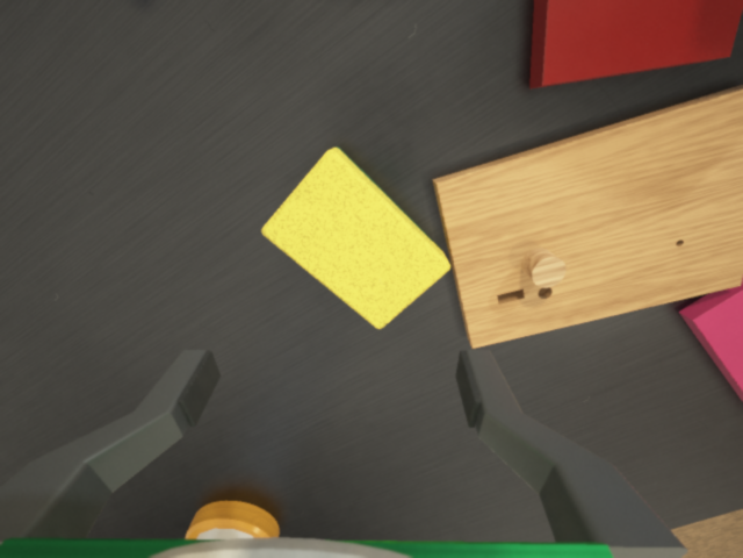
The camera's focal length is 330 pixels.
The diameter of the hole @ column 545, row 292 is 9 mm.
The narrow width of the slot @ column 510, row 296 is 7 mm.
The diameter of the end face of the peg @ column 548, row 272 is 19 mm.
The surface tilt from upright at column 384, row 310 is 90 degrees.
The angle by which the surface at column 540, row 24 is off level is 89 degrees.
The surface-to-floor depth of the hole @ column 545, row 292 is 7 mm.
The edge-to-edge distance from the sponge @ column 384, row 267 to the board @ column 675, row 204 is 4 mm.
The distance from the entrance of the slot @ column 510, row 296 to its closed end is 11 mm.
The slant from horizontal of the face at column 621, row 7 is 0 degrees.
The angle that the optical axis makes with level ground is 65 degrees.
